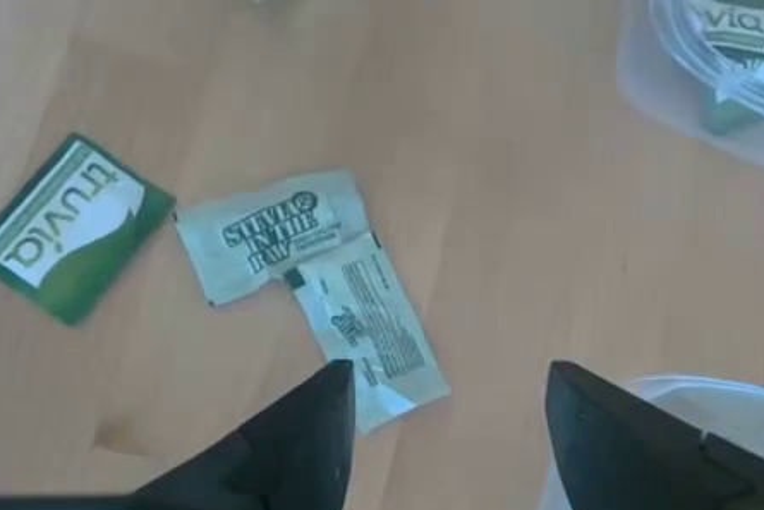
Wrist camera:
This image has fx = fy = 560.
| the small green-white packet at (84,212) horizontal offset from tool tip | 0.11 m left. |
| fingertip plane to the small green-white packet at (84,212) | 0.08 m. |
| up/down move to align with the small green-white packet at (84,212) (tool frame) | 0.02 m up. |
